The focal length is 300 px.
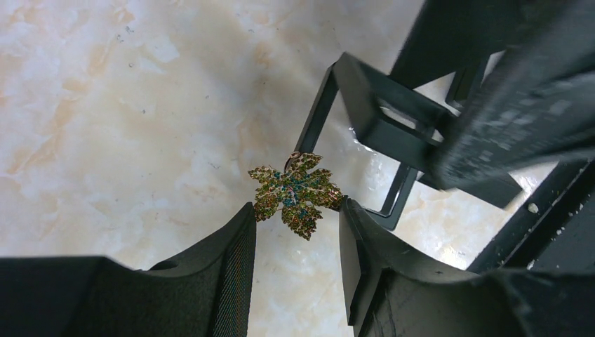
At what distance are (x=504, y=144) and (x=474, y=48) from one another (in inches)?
3.09

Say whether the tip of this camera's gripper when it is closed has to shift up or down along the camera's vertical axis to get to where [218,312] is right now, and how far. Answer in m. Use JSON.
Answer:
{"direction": "down", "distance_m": 0.018}

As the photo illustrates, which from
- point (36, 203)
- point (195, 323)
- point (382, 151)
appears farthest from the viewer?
point (36, 203)

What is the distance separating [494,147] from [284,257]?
0.138 metres

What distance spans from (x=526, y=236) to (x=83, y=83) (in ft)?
1.072

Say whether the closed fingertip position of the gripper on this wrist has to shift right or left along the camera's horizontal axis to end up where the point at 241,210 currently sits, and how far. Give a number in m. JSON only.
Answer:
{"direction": "left", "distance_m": 0.026}

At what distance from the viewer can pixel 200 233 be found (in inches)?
7.04

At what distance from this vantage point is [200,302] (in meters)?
0.063

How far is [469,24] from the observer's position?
136 mm

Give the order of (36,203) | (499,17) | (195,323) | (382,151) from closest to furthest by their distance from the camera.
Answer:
(195,323) < (382,151) < (499,17) < (36,203)

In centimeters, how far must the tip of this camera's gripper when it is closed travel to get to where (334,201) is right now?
1.7

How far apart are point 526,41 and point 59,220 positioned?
21.4cm

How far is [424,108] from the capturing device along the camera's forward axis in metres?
0.156

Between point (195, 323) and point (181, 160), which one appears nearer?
point (195, 323)

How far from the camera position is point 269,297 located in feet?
0.623

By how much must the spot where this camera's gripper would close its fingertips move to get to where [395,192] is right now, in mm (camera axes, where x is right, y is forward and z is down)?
(53, 23, -6)

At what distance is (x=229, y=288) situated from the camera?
0.088 meters

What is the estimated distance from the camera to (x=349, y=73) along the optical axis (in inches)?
4.87

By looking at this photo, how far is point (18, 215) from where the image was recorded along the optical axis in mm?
157

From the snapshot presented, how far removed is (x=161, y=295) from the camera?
0.047 metres

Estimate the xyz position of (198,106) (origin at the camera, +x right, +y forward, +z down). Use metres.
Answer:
(-0.061, 0.176, -0.036)

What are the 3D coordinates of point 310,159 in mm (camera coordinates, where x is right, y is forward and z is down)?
(4, 141, -4)

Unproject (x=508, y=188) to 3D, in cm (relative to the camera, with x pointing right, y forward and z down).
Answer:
(7.4, 10.8, 0.7)

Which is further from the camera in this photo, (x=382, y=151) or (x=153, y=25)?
(x=153, y=25)

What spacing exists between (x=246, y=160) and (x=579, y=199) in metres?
0.272

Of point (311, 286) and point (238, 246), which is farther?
point (311, 286)

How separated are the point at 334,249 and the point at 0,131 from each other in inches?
7.68
